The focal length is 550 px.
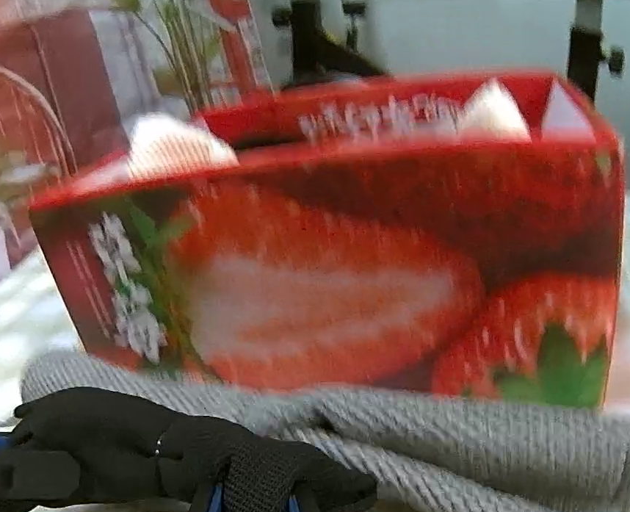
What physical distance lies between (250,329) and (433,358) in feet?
0.303

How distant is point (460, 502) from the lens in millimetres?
139

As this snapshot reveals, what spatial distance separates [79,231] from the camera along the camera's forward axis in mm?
283

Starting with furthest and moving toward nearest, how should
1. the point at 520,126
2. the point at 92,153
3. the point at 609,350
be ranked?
the point at 92,153, the point at 520,126, the point at 609,350

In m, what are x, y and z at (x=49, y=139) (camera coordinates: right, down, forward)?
(-0.368, -0.181, 0.707)

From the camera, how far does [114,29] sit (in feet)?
2.589

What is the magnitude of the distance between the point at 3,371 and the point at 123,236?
0.681 feet

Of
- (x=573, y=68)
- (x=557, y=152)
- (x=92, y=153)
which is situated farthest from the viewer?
(x=573, y=68)

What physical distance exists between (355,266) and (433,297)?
3.6 centimetres

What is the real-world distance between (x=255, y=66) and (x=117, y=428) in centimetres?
101.8

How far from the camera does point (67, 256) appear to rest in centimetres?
29.5

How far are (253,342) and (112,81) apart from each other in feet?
2.207

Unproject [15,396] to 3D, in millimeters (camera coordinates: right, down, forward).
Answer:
(-214, 94, 340)

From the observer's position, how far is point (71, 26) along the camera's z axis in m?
0.718

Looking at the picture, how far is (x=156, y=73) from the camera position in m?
0.870

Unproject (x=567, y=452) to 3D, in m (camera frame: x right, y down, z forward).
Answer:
(0.080, 0.057, 0.149)

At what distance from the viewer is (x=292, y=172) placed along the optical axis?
0.749ft

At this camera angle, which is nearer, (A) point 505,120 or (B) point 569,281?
(B) point 569,281

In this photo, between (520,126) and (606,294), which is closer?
(606,294)

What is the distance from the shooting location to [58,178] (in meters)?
0.723

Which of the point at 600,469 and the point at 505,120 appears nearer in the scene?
the point at 600,469

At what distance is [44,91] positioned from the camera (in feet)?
2.268

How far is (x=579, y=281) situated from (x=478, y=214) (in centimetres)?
5.0
